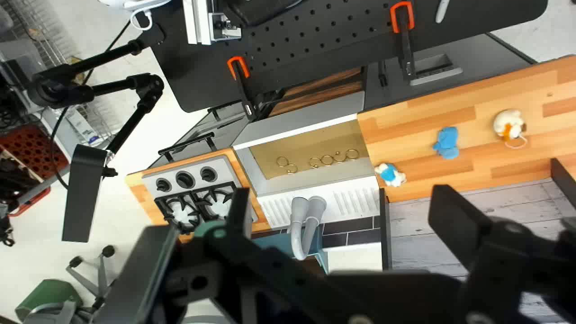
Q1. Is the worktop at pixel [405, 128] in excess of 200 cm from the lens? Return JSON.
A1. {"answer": false}

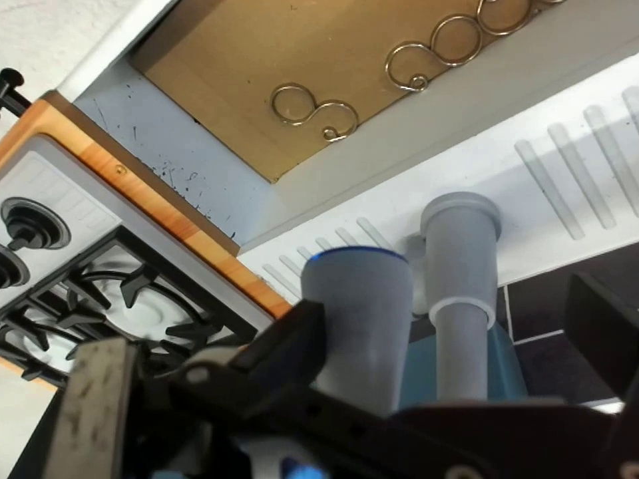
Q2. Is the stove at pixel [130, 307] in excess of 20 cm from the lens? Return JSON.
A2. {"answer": true}

